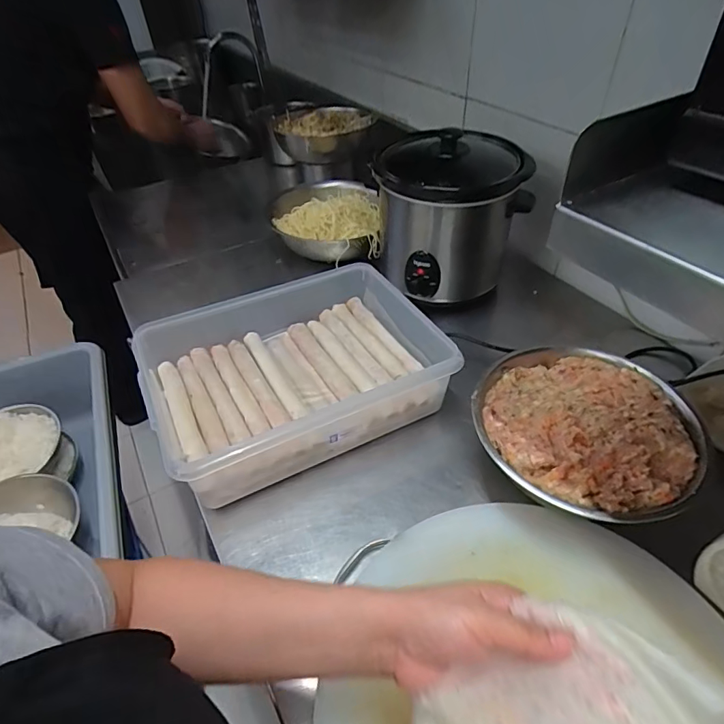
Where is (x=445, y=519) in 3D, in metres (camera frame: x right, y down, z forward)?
(0.090, 0.170, 0.508)

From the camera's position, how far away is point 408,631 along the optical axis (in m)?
0.28

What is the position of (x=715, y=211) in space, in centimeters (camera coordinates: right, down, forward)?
(22.8, -9.7, 30.5)

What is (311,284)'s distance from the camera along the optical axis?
0.70m

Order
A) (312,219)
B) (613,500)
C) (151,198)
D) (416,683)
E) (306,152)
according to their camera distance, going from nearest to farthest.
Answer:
(416,683) < (613,500) < (312,219) < (306,152) < (151,198)

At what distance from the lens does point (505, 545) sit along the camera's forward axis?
1.604 ft

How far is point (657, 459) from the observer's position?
0.48 m

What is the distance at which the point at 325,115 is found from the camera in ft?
3.58

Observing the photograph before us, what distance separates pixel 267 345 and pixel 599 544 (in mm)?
494

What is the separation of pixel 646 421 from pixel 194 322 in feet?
1.83

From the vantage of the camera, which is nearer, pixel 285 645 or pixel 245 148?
pixel 285 645

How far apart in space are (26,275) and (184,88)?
1426 millimetres

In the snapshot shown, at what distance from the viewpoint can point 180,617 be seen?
0.31 meters

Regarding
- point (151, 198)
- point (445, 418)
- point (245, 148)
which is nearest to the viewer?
point (445, 418)

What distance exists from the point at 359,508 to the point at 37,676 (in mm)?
388

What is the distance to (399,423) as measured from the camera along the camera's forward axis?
1.996 feet

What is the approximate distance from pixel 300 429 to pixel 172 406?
20.7 cm

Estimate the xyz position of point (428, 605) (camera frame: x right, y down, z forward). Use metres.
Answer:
(0.040, 0.147, 0.284)

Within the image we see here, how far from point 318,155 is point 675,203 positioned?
832mm

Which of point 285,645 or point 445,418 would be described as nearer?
point 285,645

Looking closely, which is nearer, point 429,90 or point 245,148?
point 429,90

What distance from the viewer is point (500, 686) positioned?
27.4 cm

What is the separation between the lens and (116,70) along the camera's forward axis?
90.4 centimetres
